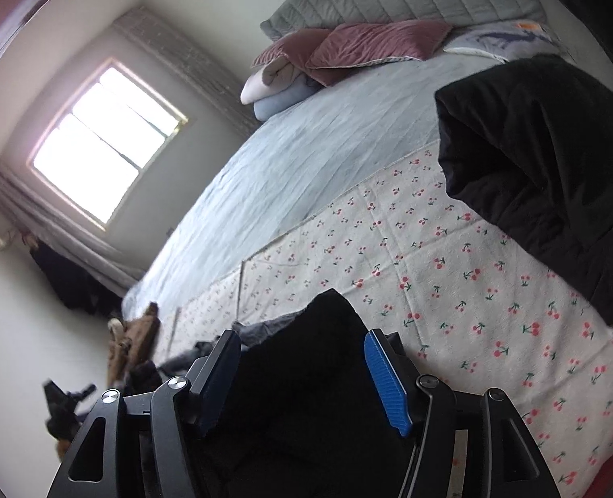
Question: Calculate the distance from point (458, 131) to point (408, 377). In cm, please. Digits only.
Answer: 23.1

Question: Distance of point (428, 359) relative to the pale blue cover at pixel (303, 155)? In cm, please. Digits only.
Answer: 62.6

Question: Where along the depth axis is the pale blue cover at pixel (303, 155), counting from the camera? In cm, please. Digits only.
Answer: 68.3

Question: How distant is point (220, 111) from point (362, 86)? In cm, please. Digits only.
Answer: 193.2

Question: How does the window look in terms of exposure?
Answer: The window is overexposed and appears almost pure white.

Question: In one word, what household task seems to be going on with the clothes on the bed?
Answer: Folding

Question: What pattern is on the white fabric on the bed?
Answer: Small red cherries

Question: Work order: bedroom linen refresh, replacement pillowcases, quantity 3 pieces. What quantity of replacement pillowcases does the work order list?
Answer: 3 pieces

